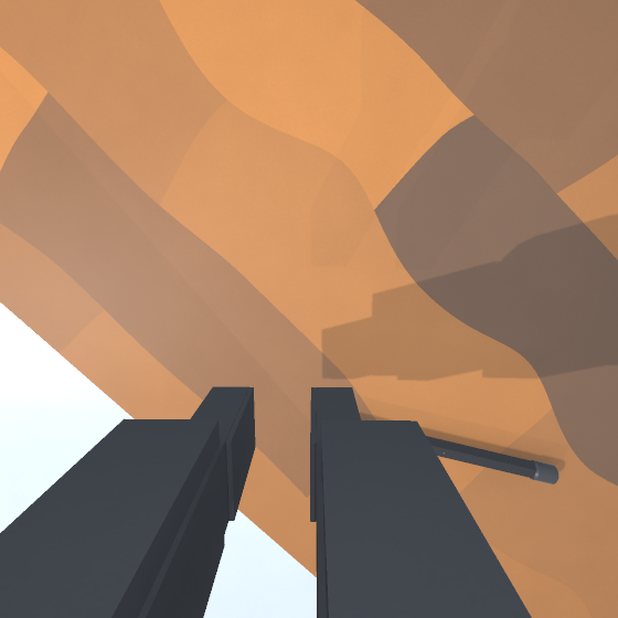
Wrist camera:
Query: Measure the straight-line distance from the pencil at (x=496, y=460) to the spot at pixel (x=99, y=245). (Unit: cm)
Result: Roughly 19.0 centimetres
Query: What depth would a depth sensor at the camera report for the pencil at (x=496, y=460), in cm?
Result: Roughly 15.1 centimetres
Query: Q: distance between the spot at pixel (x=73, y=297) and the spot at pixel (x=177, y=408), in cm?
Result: Roughly 6.5 centimetres
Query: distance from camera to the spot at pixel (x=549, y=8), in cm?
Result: Roughly 12.4 centimetres
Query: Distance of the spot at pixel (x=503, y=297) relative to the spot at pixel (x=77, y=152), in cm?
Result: Roughly 18.0 centimetres
